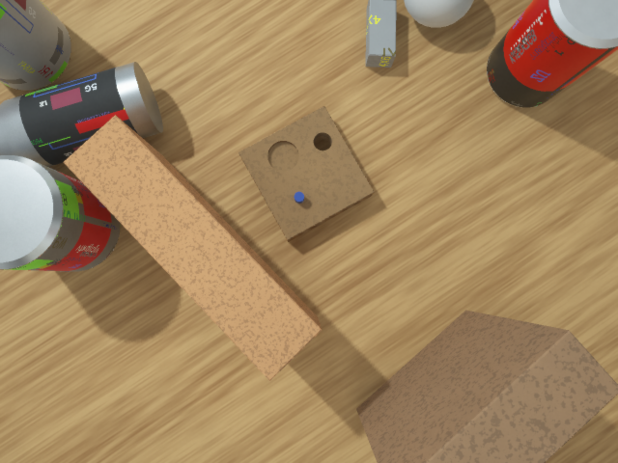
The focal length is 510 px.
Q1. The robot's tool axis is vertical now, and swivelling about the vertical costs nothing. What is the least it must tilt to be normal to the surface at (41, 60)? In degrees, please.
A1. 90

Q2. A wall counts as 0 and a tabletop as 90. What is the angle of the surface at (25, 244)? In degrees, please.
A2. 90

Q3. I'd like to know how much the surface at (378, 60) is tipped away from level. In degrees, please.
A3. 89

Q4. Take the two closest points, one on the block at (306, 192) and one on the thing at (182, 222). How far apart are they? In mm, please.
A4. 26

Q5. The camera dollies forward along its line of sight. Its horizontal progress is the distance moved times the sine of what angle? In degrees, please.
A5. 5

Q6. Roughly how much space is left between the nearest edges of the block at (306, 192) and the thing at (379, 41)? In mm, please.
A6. 56

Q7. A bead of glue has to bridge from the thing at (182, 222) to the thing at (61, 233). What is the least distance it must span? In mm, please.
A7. 12

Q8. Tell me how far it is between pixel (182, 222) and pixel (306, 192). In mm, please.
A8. 122

